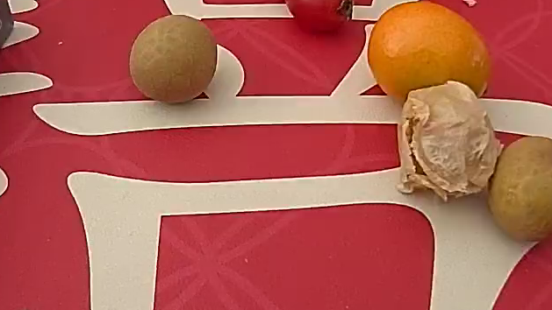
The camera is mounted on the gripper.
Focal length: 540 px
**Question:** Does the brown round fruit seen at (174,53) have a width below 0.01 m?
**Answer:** No.

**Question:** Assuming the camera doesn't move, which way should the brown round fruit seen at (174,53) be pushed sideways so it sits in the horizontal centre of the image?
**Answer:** Right.

